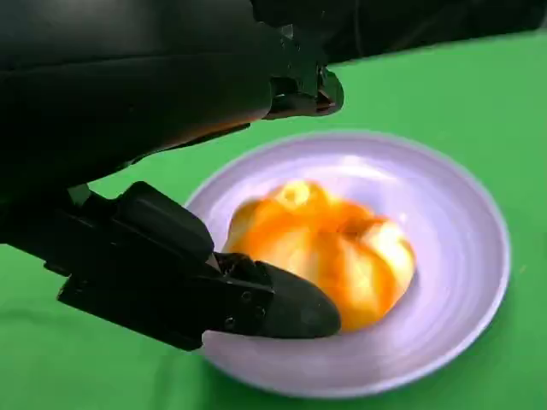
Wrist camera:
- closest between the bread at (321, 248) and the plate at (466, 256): bread
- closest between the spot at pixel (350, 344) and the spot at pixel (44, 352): spot at pixel (350, 344)
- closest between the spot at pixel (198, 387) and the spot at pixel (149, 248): spot at pixel (149, 248)
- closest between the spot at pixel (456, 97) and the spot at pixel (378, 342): spot at pixel (378, 342)
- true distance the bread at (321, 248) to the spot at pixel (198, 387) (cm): 9.4
